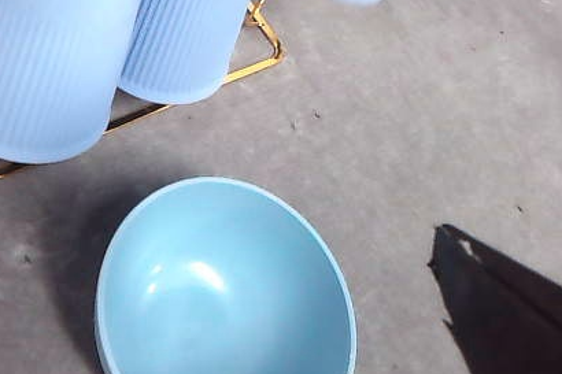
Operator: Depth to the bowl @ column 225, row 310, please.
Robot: 31 cm
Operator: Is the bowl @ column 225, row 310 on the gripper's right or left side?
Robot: Right
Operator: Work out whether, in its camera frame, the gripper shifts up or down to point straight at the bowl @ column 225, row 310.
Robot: Down
